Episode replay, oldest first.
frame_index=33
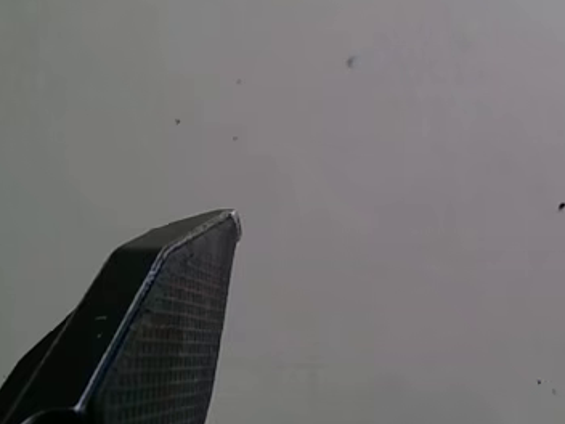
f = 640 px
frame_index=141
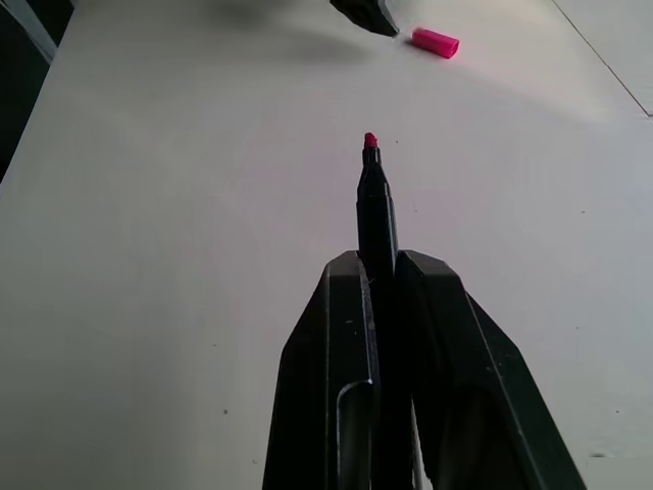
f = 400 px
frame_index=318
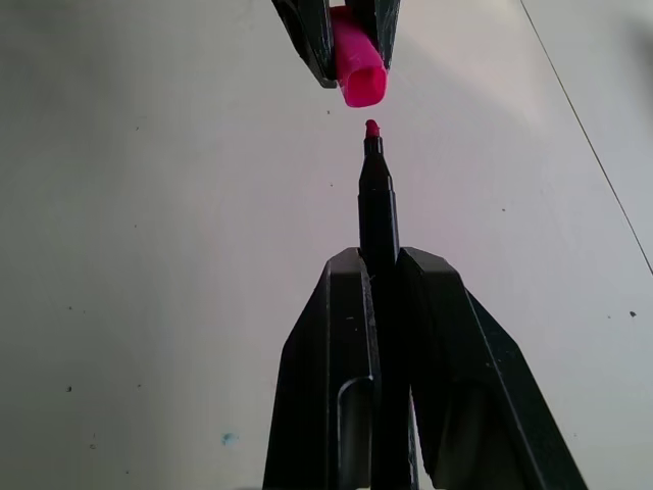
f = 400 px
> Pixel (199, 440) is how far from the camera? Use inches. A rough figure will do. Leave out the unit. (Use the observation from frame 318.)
5
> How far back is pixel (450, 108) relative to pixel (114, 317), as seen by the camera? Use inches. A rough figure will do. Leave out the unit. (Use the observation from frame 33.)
4
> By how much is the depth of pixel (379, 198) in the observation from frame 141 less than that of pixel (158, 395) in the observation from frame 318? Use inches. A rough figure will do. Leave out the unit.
2
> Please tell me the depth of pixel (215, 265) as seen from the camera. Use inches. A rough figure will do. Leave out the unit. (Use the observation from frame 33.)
4
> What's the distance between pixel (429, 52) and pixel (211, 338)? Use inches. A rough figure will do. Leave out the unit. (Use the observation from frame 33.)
5
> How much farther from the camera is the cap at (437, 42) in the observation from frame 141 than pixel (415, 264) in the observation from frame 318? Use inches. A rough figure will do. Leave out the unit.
8
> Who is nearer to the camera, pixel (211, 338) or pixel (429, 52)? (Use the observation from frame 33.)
pixel (211, 338)
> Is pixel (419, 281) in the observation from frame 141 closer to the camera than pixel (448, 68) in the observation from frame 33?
yes
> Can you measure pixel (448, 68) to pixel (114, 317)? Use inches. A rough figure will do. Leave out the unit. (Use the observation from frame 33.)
6
